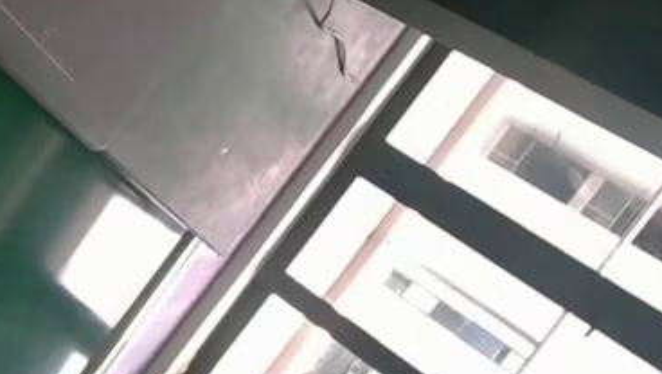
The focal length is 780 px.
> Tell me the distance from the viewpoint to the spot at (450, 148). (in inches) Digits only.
87.5
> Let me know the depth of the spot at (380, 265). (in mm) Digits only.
2164
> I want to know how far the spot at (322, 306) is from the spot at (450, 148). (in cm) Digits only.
55.3
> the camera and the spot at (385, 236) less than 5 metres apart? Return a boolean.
true
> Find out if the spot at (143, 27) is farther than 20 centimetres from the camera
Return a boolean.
true
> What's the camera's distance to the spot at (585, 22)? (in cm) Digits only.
33.9
